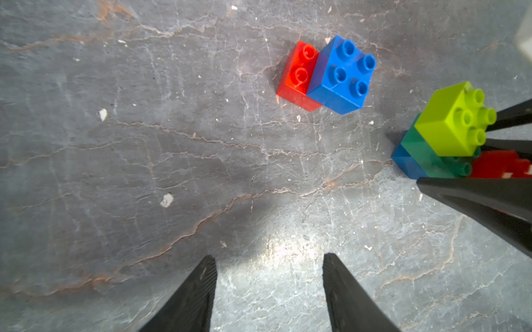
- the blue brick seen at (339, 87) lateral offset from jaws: 43 mm right
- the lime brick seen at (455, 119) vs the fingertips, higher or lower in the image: higher
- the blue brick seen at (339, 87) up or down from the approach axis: up
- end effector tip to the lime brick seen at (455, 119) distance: 134 mm
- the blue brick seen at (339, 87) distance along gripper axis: 56 mm
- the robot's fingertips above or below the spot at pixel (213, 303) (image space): above
